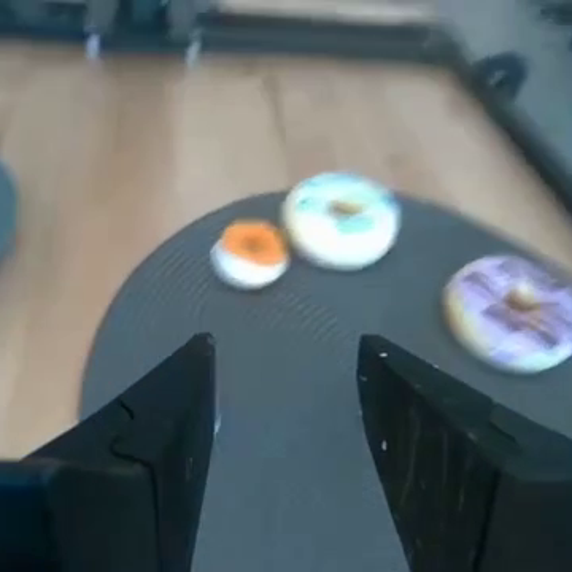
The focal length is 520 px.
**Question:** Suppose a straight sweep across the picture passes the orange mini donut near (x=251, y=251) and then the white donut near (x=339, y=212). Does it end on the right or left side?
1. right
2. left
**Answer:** 1

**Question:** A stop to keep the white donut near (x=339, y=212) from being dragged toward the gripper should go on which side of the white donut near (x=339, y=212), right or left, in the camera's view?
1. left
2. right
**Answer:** 1

